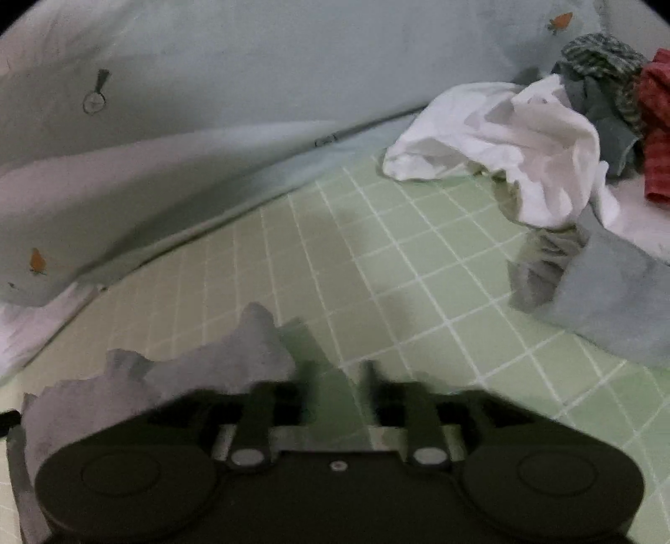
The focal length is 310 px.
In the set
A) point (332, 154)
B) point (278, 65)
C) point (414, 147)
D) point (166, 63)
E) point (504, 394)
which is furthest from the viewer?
point (332, 154)

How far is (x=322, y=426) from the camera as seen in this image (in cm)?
19.2

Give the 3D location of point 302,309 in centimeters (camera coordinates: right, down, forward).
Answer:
(-3.1, 1.6, 26.4)

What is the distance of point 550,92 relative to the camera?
0.249m

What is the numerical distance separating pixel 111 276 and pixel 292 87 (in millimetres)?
360

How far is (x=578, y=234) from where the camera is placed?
19.0 centimetres

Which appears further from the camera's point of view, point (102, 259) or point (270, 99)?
point (102, 259)

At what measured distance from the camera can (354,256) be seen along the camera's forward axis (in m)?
0.286

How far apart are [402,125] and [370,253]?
21.3 centimetres

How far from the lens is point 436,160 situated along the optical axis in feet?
1.025

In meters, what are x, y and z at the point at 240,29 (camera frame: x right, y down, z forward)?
(-0.098, -0.255, 0.219)

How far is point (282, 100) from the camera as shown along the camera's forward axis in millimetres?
300

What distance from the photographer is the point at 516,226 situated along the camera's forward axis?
253mm

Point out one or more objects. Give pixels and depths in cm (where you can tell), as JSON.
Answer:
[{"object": "white garment", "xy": [524, 138], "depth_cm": 28.3}, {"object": "grey cloth", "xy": [201, 373]}]

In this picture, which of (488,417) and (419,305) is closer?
(488,417)

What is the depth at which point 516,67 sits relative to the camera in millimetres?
322

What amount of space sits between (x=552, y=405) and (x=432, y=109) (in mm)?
367

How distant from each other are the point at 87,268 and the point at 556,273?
57.1 cm
